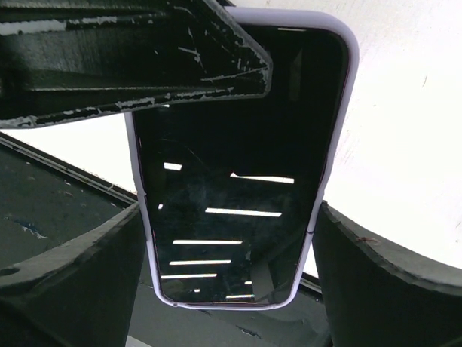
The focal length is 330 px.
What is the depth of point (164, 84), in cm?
9.3
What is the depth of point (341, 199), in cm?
25.1
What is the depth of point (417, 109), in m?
0.224
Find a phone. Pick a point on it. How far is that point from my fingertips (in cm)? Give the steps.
Where the fingertips would meet: pixel (230, 208), depth ≈ 14.9 cm
Phone: pixel (231, 158), depth ≈ 12.9 cm
Ahead = object depth − fingertip depth = 12.9 − 14.9 = -2.0 cm
Right of the fingertips ≈ 0.1 cm
Down from the fingertips ≈ -2.2 cm
Straight-line distance = √(ahead² + right² + down²) = √((-2.0)² + 0.1² + (-2.2)²) = 3.0 cm
